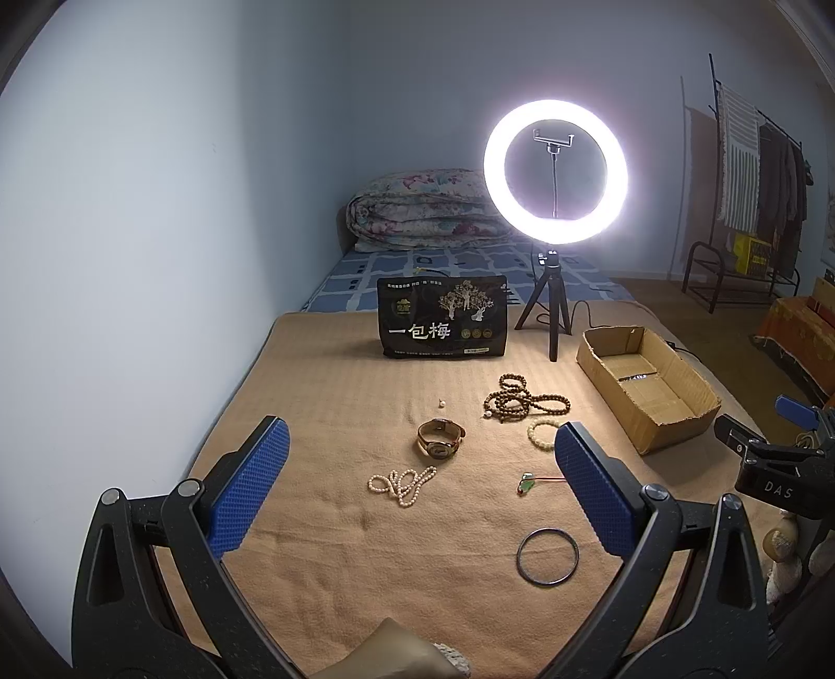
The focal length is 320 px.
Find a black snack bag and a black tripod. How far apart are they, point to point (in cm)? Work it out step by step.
Black snack bag: at (430, 317), depth ≈ 58.3 cm
Black tripod: at (558, 303), depth ≈ 57.0 cm
Gap across the image ≈ 24.4 cm
Depth gap = 58.3 − 57.0 = 1.3 cm
Total distance = √(gap across the image² + depth gap²) = √(24.4² + 1.3²) = 24.4 cm
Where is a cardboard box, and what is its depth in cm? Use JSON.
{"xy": [659, 399], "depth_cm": 42.9}
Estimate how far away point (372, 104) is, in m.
1.378
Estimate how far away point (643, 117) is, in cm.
130.4
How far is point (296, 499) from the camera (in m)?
0.339
